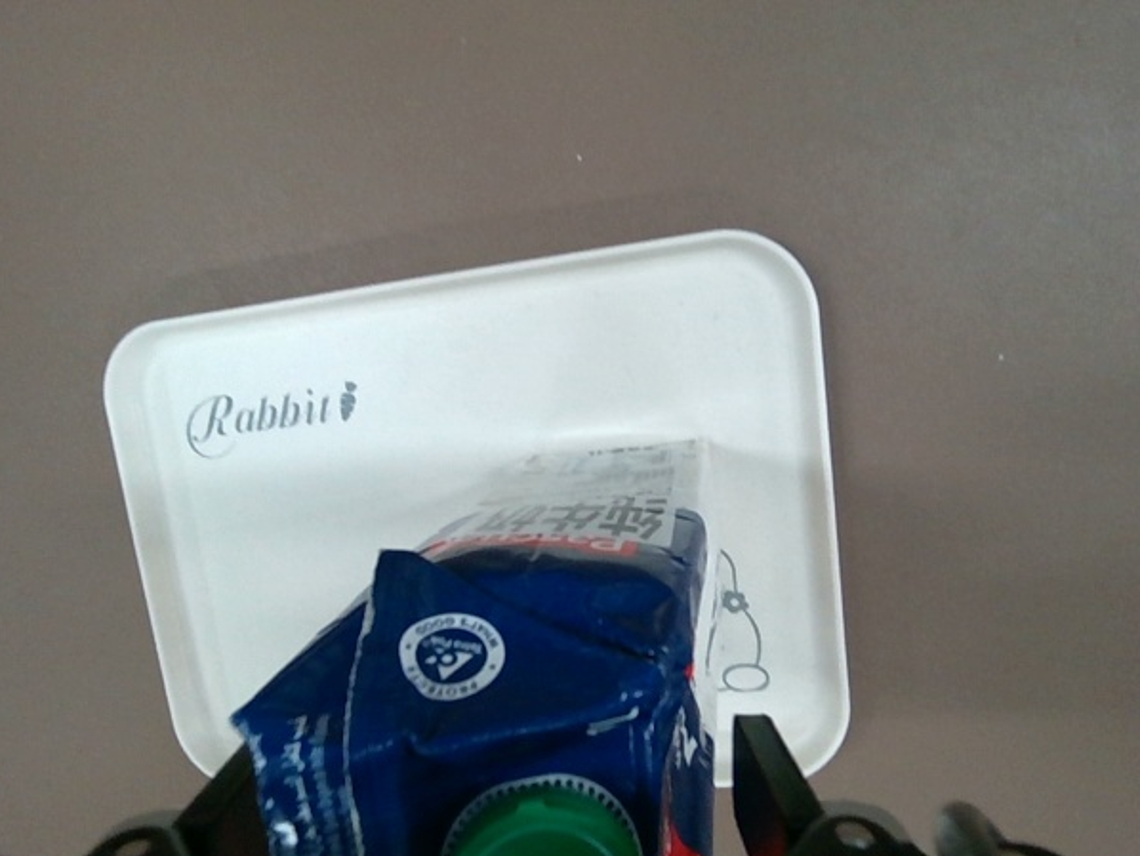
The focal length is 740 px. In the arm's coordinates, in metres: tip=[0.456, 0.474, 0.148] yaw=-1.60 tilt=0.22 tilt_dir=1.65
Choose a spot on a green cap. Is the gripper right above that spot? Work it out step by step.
Green cap: at (546, 849)
Spot straight below the gripper: (612, 557)
Error right in the image ≈ 0.022 m, after correcting for the viewing angle (in raw pixels, the point is left of the landing spot)
Error up in the image ≈ 0.016 m, after correcting for the viewing angle (in raw pixels, the point is below the landing spot)
Image right, in the arm's axes = (cos(yaw), sin(yaw)) = (cos(-1.60), sin(-1.60)) = (-0.029, -1.000)
Image up, in the arm's axes = (-sin(yaw), cos(yaw)) = (1.000, -0.029)
Move = error right × image right + error up × image up = 0.022 × (-0.029, -1.000) + 0.016 × (1.000, -0.029) = (0.015, -0.022) m
New position = tip + move = (0.456, 0.474) + (0.015, -0.022) = (0.471, 0.452) m
Length of the move = √(0.015² + (-0.022)²) = 0.027 m
Lined up (within 0.02 m)? 0.027 ≥ 0.02, so no
